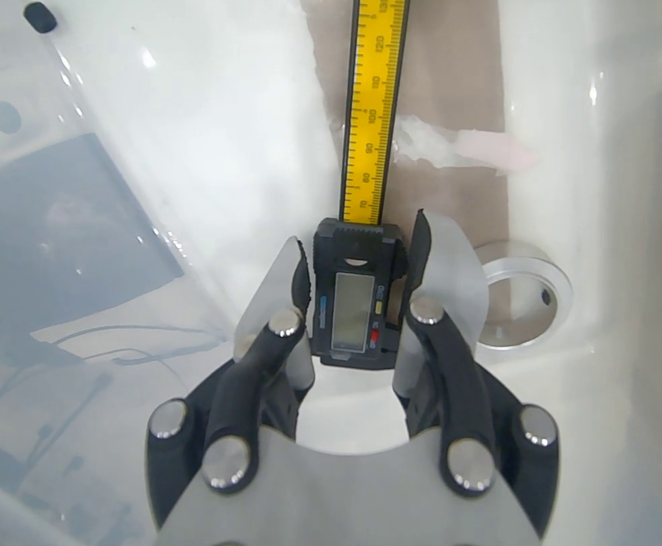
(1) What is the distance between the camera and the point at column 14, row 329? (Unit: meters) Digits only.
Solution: 0.183
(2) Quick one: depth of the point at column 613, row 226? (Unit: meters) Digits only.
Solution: 0.113
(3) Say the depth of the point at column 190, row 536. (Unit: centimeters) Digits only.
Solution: 5.3
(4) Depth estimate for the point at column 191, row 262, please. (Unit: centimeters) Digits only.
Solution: 14.5
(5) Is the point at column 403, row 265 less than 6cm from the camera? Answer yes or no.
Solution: no
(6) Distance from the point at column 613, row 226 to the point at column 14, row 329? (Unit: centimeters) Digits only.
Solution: 29.9
